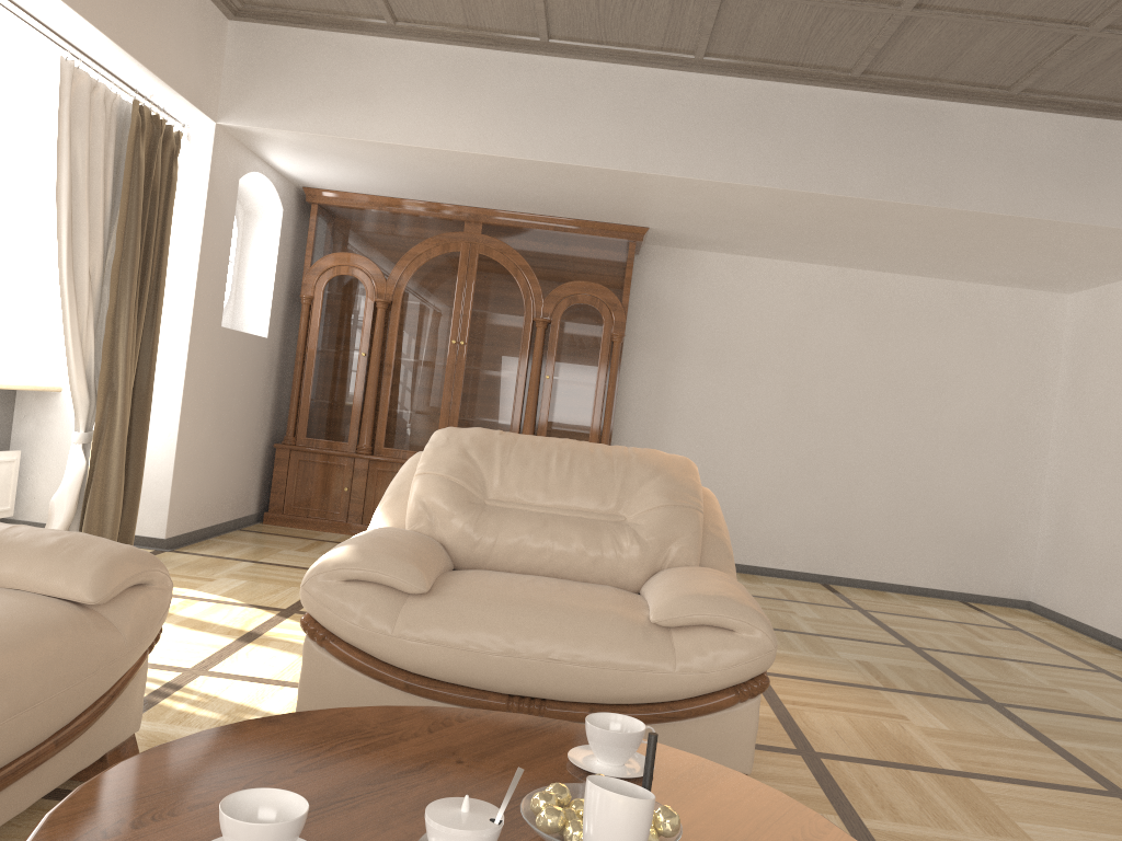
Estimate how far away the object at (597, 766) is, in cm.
166.3
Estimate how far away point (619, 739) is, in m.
1.62
